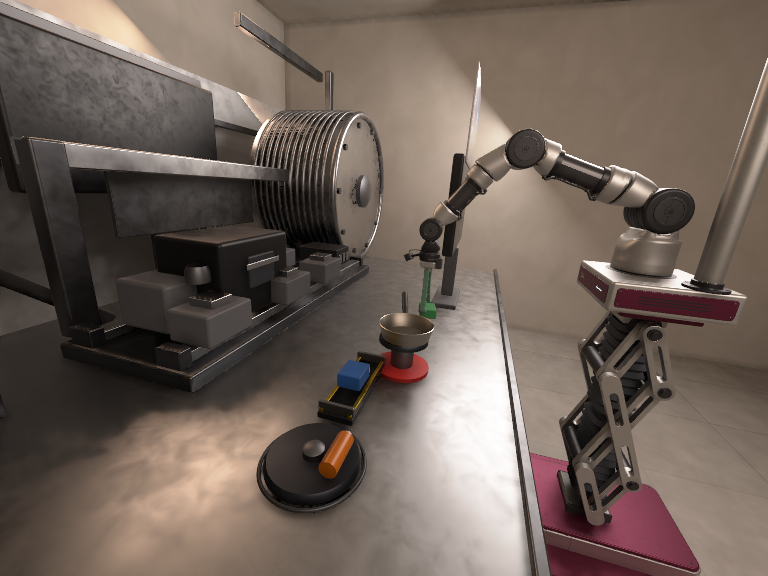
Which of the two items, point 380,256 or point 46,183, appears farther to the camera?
point 380,256

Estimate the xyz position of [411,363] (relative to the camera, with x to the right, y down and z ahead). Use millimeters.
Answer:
(84, 230, 995)

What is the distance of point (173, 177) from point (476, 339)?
1.388m

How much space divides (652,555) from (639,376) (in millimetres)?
581

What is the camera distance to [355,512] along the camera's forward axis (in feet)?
1.854

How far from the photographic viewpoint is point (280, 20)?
10.455 ft

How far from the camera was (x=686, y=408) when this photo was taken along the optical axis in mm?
2255

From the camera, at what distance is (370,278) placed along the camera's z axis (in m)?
2.002

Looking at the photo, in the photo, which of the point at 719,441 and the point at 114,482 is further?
the point at 719,441

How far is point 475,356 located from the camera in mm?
1134

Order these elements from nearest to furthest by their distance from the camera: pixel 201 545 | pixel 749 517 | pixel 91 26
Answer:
1. pixel 201 545
2. pixel 749 517
3. pixel 91 26

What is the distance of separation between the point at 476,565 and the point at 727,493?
1982 mm

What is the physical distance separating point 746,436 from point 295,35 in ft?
15.694

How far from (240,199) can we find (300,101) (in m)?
2.229

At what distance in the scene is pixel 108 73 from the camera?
1251mm

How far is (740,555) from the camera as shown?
1.316 m

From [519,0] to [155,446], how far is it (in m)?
3.587

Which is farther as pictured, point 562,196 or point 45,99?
point 562,196

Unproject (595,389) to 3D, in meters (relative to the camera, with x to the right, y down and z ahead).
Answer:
(0.706, 0.339, 1.093)

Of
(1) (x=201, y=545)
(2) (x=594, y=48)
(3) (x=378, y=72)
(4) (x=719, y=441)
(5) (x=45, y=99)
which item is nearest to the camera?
(1) (x=201, y=545)

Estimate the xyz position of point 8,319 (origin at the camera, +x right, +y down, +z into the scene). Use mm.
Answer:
(-1409, 118, 1227)

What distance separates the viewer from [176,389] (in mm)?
854

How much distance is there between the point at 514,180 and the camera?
9.981 feet
